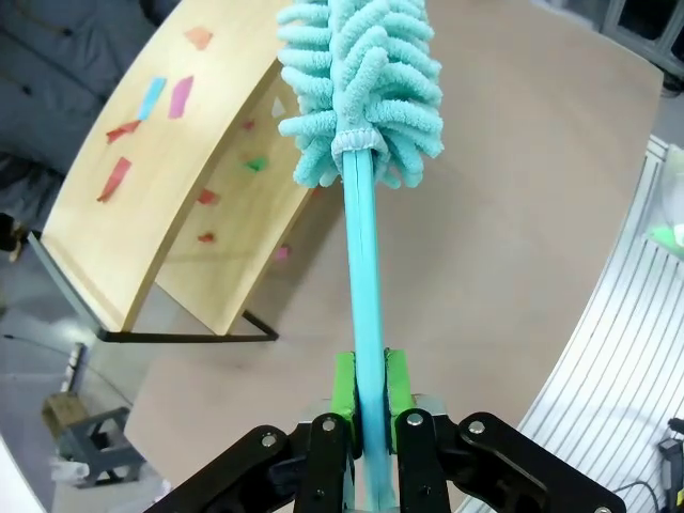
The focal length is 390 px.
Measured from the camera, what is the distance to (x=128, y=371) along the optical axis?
5.851ft

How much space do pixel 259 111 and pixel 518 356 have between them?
51.6 cm

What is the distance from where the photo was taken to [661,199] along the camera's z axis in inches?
23.63

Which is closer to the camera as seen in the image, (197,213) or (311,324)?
(197,213)

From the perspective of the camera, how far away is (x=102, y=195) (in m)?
0.34

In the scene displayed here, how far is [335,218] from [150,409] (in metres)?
0.53

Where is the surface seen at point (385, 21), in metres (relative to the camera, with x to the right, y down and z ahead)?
(0.013, -0.083, 0.116)

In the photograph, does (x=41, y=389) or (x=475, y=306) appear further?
(x=41, y=389)

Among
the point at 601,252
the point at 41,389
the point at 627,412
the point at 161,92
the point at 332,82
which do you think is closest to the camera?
the point at 332,82

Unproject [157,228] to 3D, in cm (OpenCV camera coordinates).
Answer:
(-16.3, -3.0, 30.6)

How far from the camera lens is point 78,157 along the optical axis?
1.182 feet

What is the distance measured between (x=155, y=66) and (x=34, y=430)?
296.7cm

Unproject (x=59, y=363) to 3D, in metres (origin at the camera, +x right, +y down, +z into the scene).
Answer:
(-1.820, 0.637, 1.918)

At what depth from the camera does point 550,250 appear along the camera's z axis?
533 millimetres

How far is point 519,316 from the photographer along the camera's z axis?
1.742 feet

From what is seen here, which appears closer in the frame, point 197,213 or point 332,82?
point 332,82

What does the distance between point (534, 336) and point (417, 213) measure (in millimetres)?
261

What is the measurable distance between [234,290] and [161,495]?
1789mm

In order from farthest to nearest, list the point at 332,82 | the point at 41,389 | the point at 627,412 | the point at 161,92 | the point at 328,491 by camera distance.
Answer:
the point at 41,389, the point at 627,412, the point at 161,92, the point at 332,82, the point at 328,491

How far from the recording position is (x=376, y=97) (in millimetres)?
118

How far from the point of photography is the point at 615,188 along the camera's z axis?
51.7 cm

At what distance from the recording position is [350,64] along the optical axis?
11.2cm

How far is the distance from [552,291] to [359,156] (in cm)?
50.8
